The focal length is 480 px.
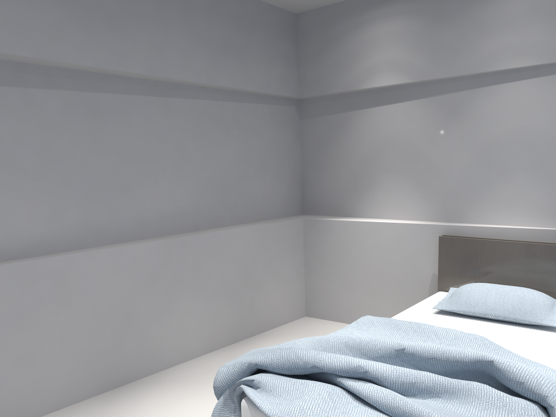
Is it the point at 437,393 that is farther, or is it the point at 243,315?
the point at 243,315

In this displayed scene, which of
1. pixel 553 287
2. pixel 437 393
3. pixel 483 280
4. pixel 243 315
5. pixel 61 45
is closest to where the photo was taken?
pixel 437 393

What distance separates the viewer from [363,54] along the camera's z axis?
13.1 ft

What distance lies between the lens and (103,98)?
3.07 meters

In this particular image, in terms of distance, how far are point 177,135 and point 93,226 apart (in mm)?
909

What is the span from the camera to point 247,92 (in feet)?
13.2

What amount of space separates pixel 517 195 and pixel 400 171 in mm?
909

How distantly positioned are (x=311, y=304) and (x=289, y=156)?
1.38 metres

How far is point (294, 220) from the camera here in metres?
4.24

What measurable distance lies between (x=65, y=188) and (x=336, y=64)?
2.45m

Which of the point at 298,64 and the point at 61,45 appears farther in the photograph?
the point at 298,64

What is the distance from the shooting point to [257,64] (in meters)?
3.98

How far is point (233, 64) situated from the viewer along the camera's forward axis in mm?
3770

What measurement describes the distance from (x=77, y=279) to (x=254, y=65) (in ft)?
7.17

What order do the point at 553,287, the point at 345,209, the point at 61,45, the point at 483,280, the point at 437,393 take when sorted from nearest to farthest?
1. the point at 437,393
2. the point at 61,45
3. the point at 553,287
4. the point at 483,280
5. the point at 345,209

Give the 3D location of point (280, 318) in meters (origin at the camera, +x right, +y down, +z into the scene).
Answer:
(0.03, 0.95, 4.16)

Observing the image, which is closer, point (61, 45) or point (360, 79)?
point (61, 45)

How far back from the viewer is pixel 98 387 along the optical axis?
2980mm

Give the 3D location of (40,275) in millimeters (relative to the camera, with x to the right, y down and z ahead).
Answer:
(-1333, 377, 2707)

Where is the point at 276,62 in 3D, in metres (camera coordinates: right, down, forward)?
(-0.02, -1.26, 4.17)

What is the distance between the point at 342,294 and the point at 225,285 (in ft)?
3.55

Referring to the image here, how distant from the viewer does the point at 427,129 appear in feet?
12.4

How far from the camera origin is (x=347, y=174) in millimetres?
4303
